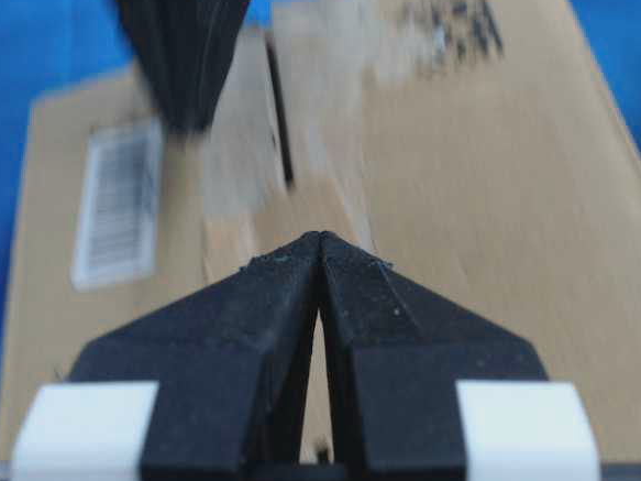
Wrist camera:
Out of point (x=100, y=479) and point (x=249, y=55), the one further from the camera is point (x=249, y=55).
Out of point (x=44, y=470) and point (x=304, y=6), the one further from the camera is point (x=304, y=6).
Between point (x=31, y=457) and point (x=48, y=438), the distance is 0.2 centimetres.
The straight-line distance between point (x=100, y=479) and point (x=249, y=55) is 22.5 centimetres.
The range from the camera to point (x=31, y=457) is 6.0 centimetres.
